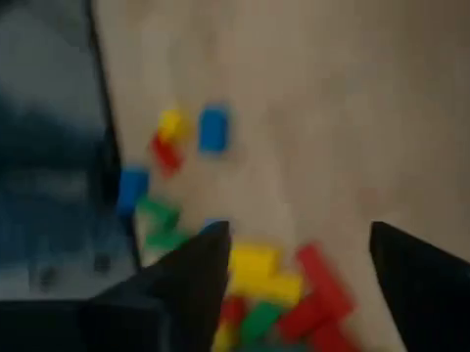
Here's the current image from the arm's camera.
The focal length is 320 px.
Question: If I'm facing the camera, should I look to my left or right of the green block near <261, 318> to find the blue block near <135, 177>?
Answer: right

Question: To close the horizontal gap between the blue block near <135, 177> and the gripper by moving only the blue block near <135, 177>, should it be shifted left or right?
Answer: right

Question: If you stood opposite the camera facing the lens, which side is the small red block near <331, 333> on, right or left?
Answer: left

